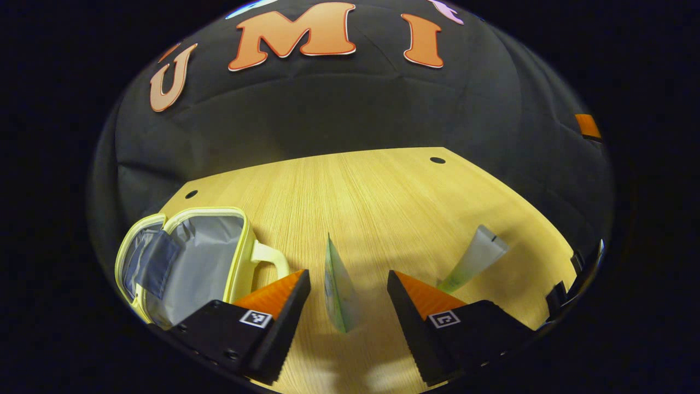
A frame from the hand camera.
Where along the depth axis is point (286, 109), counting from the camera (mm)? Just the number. 437
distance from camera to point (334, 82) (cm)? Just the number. 41
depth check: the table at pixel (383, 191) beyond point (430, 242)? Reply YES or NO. YES
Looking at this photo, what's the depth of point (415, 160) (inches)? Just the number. 20
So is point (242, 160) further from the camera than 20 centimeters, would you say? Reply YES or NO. YES
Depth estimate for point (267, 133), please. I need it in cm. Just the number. 48
